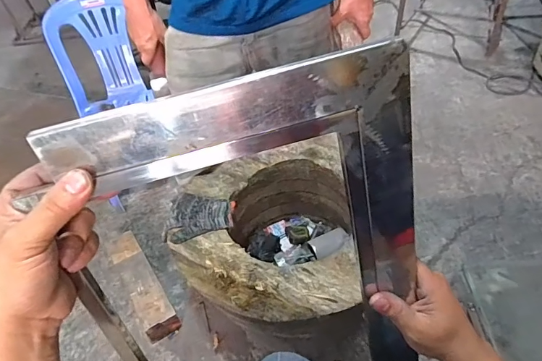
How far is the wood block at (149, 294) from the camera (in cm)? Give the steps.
Endpoints: (117, 238), (168, 337)
Physical size ≈ 33.5 cm
Size in the image = √((168 - 117)² + (337 - 238)²) = 111 px
Focal length ≈ 410 px
Distance = focal length × physical size / size in the image = 410 × 33.5 / 111 = 123.7 cm
